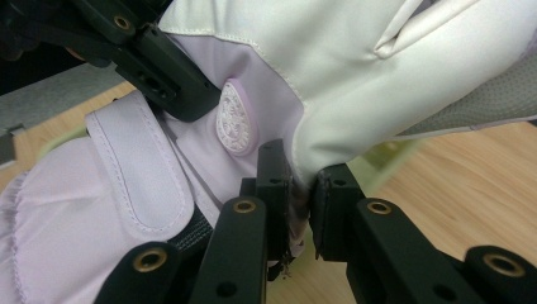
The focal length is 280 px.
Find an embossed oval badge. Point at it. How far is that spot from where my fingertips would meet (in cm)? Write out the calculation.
Where the fingertips would meet: at (289, 167), depth ≈ 11.2 cm
Embossed oval badge: at (236, 126), depth ≈ 10.5 cm
Forward = object depth - fingertip depth = 10.5 - 11.2 = -0.7 cm
Right of the fingertips ≈ -2.1 cm
Down from the fingertips ≈ -1.6 cm
Distance = √(forward² + right² + down²) = √((-0.7)² + (-2.1)² + (-1.6)²) = 2.7 cm
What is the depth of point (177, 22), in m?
0.113
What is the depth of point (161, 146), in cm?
13.1
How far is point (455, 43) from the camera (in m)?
0.073
